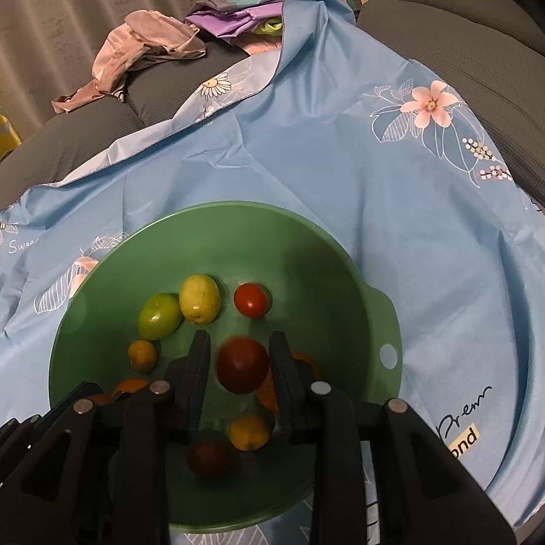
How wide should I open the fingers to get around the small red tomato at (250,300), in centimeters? 2.9 cm.
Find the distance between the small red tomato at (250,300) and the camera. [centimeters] 19.5 cm.
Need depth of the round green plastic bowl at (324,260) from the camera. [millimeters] 143 mm.
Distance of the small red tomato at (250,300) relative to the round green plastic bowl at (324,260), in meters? 0.071 m.
